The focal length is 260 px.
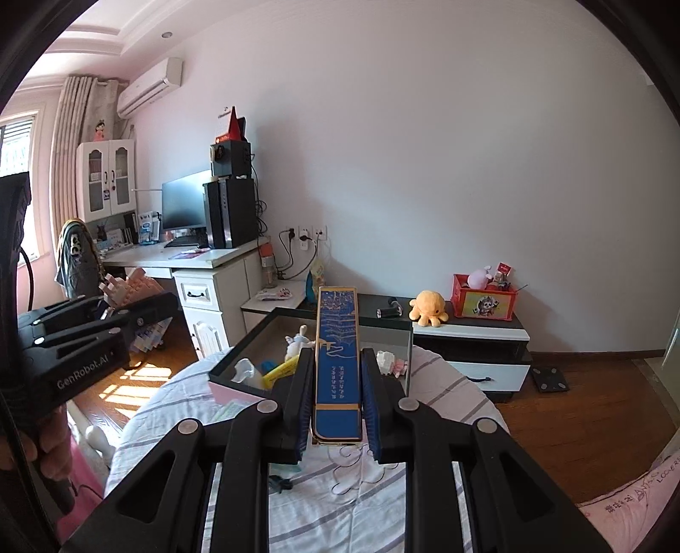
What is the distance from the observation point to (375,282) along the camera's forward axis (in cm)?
149.1

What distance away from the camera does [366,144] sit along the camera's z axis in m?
1.233

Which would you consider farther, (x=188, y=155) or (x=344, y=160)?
(x=188, y=155)

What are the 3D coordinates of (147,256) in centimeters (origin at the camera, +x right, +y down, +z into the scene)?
(-121.0, -22.7, 136.5)

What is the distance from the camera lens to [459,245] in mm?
1291

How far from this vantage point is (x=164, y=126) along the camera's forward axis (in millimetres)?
1483

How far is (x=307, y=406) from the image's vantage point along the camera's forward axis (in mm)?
82

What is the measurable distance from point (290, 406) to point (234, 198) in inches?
53.81

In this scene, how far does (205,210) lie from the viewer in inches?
48.11

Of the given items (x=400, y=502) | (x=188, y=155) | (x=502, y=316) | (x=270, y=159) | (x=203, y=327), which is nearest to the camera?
(x=400, y=502)

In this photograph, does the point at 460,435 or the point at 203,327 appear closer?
the point at 460,435

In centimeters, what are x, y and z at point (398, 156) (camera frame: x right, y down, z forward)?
(33.3, -70.4, 121.5)

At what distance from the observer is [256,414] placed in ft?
0.229

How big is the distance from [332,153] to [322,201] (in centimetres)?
27.8

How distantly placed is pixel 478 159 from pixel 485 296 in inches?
28.28

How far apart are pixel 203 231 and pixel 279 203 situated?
577 millimetres

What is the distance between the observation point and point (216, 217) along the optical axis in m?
1.225
